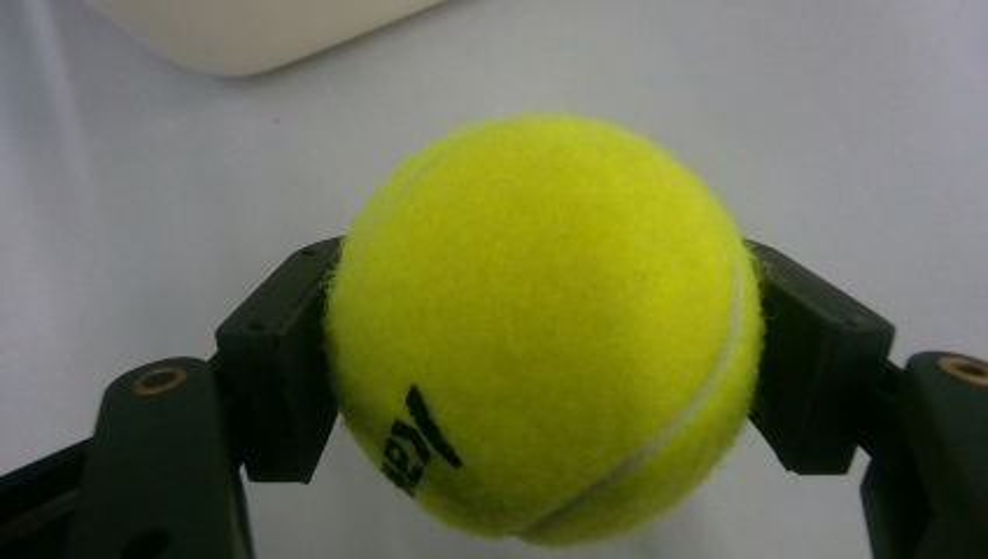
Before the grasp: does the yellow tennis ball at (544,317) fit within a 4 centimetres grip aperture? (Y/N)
N
